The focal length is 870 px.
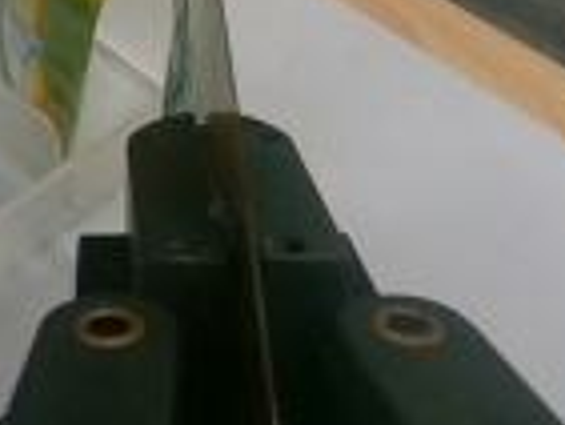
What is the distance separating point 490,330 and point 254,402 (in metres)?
0.271

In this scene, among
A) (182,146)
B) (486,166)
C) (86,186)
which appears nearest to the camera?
(182,146)

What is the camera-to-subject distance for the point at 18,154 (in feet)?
1.100

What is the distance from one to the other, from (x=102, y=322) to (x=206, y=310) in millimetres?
12

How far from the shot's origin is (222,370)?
8.3 centimetres

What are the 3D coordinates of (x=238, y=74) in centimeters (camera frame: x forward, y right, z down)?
(39.9, -2.1, -6.3)

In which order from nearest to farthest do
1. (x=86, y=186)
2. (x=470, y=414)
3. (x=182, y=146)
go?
(x=470, y=414) → (x=182, y=146) → (x=86, y=186)

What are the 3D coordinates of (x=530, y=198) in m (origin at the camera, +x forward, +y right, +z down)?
(0.380, 0.099, -0.007)

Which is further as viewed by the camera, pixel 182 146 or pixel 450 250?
pixel 450 250

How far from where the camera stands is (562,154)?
1.299ft

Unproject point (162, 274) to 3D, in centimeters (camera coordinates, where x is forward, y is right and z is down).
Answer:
(8.1, -1.1, 0.6)

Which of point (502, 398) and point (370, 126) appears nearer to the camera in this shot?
point (502, 398)

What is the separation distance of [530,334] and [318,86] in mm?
138

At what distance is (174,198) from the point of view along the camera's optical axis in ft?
0.303

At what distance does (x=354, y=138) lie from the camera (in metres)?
0.386

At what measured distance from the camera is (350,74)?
0.408 m

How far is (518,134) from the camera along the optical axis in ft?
1.313

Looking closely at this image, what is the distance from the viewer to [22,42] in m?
0.303

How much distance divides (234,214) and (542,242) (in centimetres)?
29.9

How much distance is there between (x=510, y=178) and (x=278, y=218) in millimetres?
311

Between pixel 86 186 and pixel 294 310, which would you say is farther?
pixel 86 186

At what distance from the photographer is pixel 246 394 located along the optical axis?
82mm

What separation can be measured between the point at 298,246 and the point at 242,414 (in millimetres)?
16
